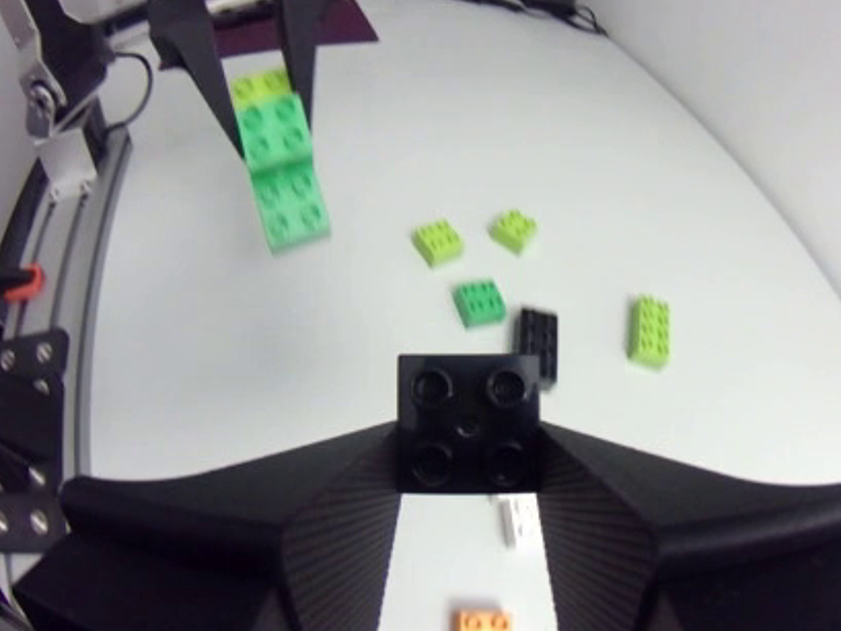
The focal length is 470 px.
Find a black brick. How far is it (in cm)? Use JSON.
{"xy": [476, 407], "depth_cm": 10.0}
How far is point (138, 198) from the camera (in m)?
0.369
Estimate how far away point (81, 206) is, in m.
0.307
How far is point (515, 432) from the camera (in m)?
0.098
